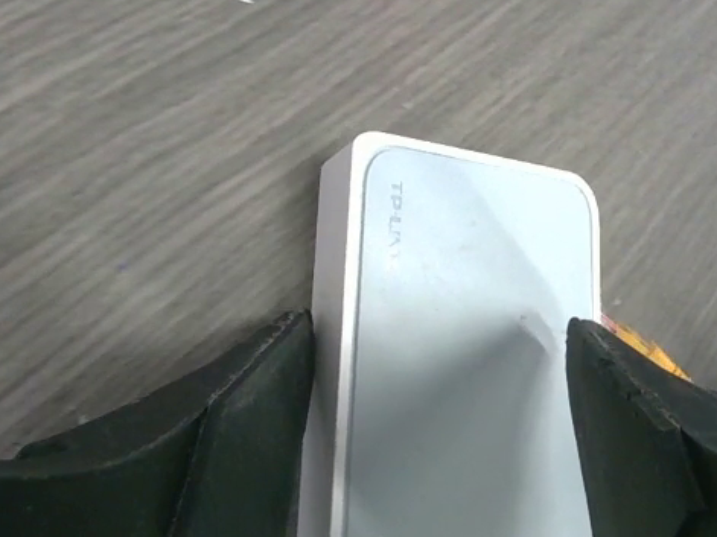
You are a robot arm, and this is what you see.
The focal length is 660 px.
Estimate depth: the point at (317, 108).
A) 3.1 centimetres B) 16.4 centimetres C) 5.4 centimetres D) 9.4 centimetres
B

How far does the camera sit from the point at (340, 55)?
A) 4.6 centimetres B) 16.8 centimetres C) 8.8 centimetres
B

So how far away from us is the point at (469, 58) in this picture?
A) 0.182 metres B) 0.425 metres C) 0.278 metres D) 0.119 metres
A

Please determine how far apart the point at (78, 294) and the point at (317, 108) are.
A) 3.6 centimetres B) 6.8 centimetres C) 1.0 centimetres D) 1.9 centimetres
B

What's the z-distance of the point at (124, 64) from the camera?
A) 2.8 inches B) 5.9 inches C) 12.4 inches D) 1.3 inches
B

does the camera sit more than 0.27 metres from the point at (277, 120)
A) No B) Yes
A

